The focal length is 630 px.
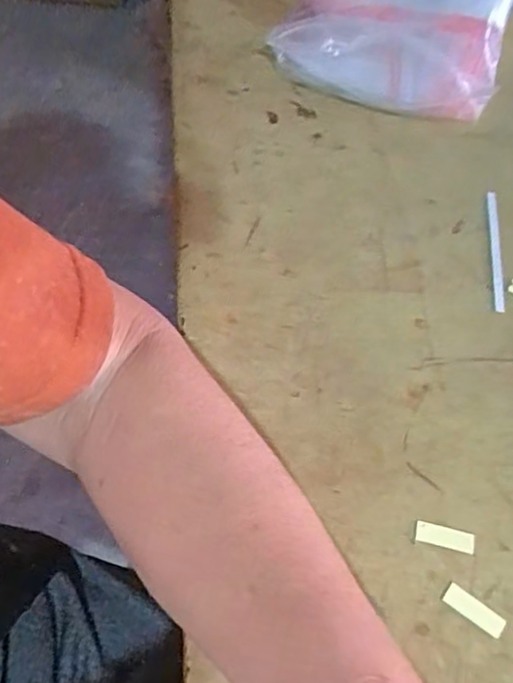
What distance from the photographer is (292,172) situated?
0.43m

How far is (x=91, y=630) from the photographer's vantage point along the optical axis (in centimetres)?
43.9

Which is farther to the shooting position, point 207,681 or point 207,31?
point 207,31

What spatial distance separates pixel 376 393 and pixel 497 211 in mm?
162

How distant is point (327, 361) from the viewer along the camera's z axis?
1.156 feet

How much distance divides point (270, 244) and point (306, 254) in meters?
0.02

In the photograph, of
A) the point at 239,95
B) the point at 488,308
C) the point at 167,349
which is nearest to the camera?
the point at 167,349

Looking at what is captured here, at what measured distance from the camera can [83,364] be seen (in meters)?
0.26

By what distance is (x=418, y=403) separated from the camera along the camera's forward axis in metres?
0.34

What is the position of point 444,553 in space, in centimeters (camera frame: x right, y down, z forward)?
(9.0, 10.2, 30.2)

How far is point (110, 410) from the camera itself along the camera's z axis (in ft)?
0.88

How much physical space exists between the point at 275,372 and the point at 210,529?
5.18 inches

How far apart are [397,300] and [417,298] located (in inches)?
0.49

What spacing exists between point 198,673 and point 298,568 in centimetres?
8.8

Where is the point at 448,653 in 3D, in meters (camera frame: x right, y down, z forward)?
(0.085, 0.139, 0.278)

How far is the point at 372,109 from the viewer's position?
0.46 metres

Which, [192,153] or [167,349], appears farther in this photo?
[192,153]

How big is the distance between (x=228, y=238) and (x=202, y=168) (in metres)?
0.06

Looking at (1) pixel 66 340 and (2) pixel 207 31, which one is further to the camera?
(2) pixel 207 31

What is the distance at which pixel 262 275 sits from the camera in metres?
0.38

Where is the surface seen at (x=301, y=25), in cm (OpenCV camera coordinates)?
(3.0, -21.2, 43.8)

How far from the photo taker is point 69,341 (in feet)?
0.84

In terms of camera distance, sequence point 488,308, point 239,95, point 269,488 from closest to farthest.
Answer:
point 269,488
point 488,308
point 239,95
